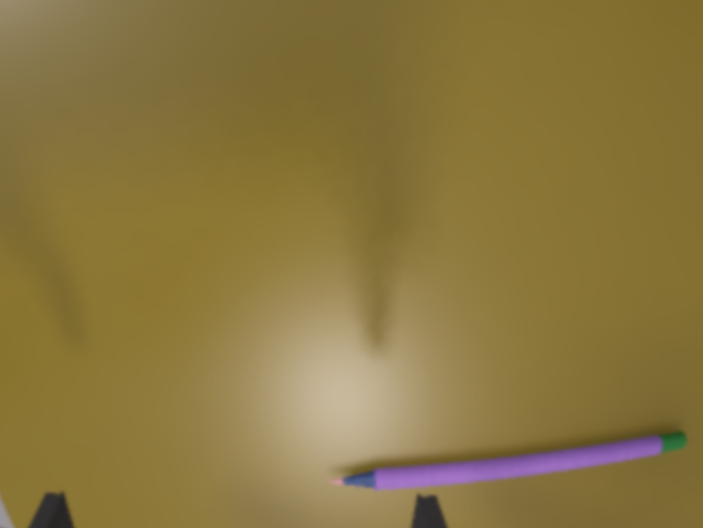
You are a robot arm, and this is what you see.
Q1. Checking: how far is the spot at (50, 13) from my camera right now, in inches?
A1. roughly 5 in

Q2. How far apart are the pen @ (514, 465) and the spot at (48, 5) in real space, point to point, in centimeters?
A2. roughly 21 cm

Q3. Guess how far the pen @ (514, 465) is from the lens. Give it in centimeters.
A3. roughly 18 cm

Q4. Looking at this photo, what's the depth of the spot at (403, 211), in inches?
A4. roughly 6 in

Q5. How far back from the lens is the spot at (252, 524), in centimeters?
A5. roughly 18 cm

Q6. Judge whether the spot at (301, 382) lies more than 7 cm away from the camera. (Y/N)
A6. Y

